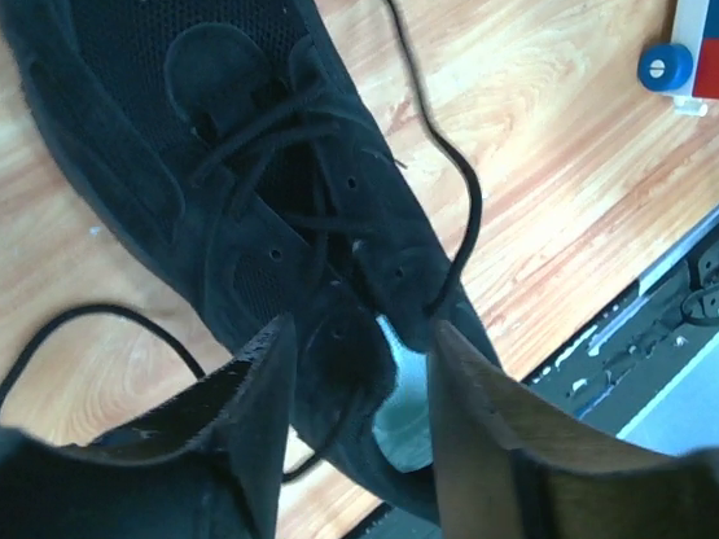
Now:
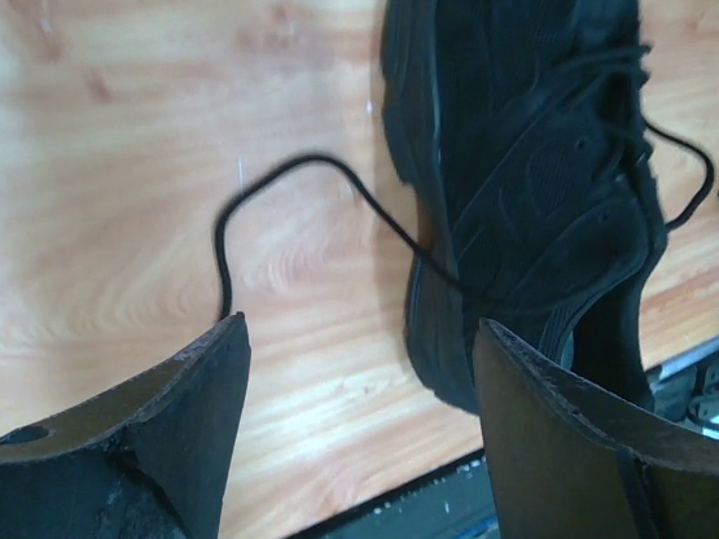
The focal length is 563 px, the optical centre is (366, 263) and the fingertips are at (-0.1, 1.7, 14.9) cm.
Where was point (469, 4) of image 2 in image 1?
[68, 129]
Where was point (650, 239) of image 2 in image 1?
[411, 330]
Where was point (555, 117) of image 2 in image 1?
[228, 230]
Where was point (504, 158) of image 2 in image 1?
[206, 289]
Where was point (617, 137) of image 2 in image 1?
[315, 231]
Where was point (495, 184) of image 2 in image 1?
[214, 311]
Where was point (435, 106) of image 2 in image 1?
[128, 235]
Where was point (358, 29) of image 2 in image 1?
[20, 160]
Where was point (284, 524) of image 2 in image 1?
out of view
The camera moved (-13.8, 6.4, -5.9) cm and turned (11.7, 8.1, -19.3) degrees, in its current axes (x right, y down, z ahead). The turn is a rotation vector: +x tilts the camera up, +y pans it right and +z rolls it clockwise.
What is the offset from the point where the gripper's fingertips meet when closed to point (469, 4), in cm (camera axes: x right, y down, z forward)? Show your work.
In image 1: (68, 129)
Lens distortion: small
Without the rotation = (68, 129) rotated by (-11.7, -8.1, 19.3) degrees = (22, 132)
Disparity in x = 22 - 469 = -447 px
Pixels from centre = 22 - 366 = -344 px
Depth = (focal length × move right - pixels from centre × move ahead) / disparity = (563 × (-13.8) - (-344) × (-5.9)) / (-447) = (-7769.4 - 2029.6) / (-447) = -9799 / (-447) = 21.9 cm
Right of the camera ≈ 4.1 cm
Down from the camera ≈ -10.2 cm
From the fingertips = (right, down, depth) - fingertips = (4.1, -10.2, 21.9) - (-0.1, 1.7, 14.9) = (4.2, -11.9, 7.0) cm
Would the fingertips close on that exact spot? no
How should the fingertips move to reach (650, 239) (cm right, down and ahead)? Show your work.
In image 1: (411, 330)
Lens distortion: small
Without the rotation = (411, 330) rotated by (-11.7, -8.1, 19.3) degrees = (287, 448)
Disparity in x = 287 - 650 = -363 px
Pixels from centre = 287 - 366 = -79 px
Depth = (focal length × move right - pixels from centre × move ahead) / disparity = (563 × (-13.8) - (-79) × (-5.9)) / (-363) = (-7769.4 - 466.1) / (-363) = -8235.5 / (-363) = 22.7 cm
Right of the camera ≈ 11.6 cm
Down from the camera ≈ -1.0 cm
From the fingertips = (right, down, depth) - fingertips = (11.6, -1.0, 22.7) - (-0.1, 1.7, 14.9) = (11.7, -2.7, 7.8) cm
Would the fingertips close on that exact spot? no
